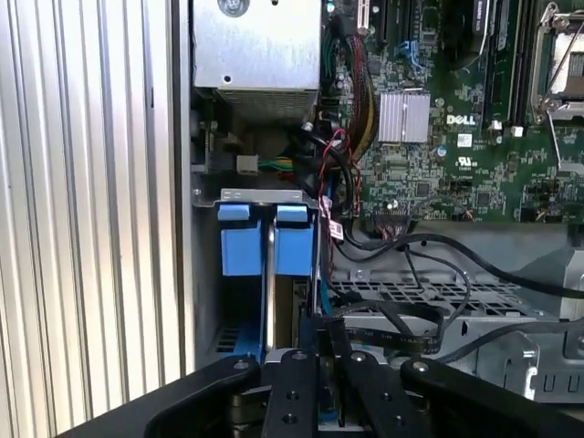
Depth-wise, of the surface at (78, 62) and the surface at (504, 370), the nearer is the surface at (504, 370).
Seen from the camera, the surface at (360, 168) lies at a depth of 33.1 centimetres.
The distance from the camera to the surface at (169, 33) is 33.4 centimetres.
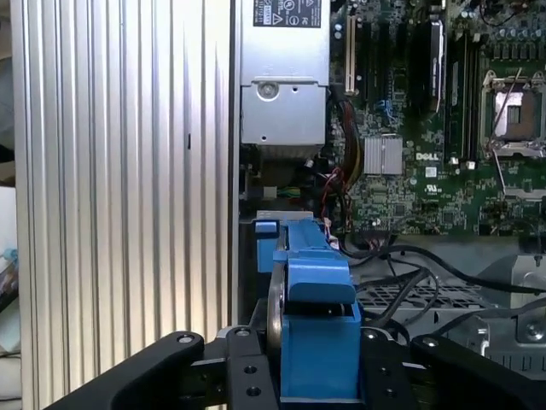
Depth-wise, of the surface at (102, 103) and the power supply @ (286, 102), the nearer is the power supply @ (286, 102).
Seen from the camera, the surface at (450, 36) lies at a depth of 37.9 centimetres.
The distance from the camera to the surface at (491, 108) is 39.4 centimetres.
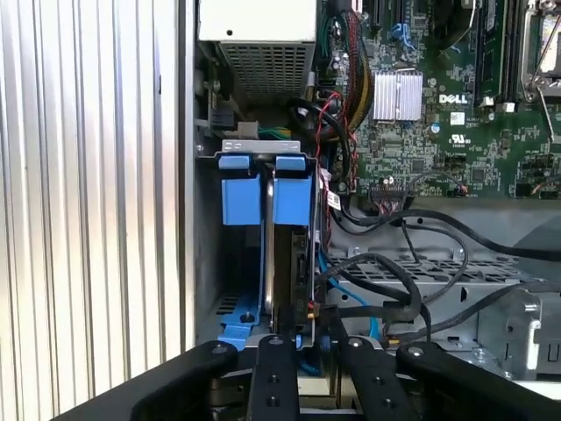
Depth-wise, of the grey sheet-metal case wall @ (188, 174) and the ribbed aluminium table @ (87, 220), the nearer is the grey sheet-metal case wall.
Seen from the camera, the surface at (426, 32) lies at a depth of 32.1 centimetres.
The distance from the camera to the blue-framed silver-grey disk @ (292, 196) is 19.8 centimetres.
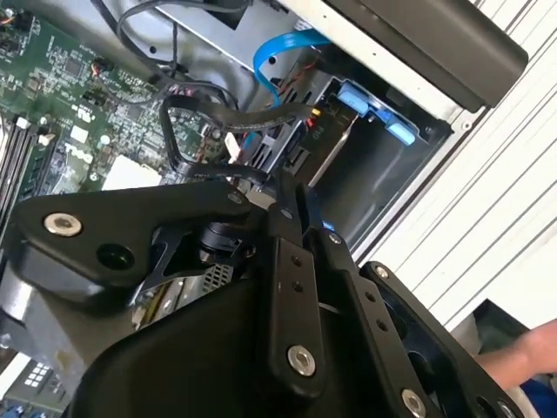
Depth-wise, of the surface at (470, 130) and the surface at (138, 124), the nearer is the surface at (470, 130).
Seen from the camera, the disk @ (338, 140) lies at a depth of 19.6 centimetres.
The distance from the camera to the surface at (378, 175) is 23.5 centimetres.
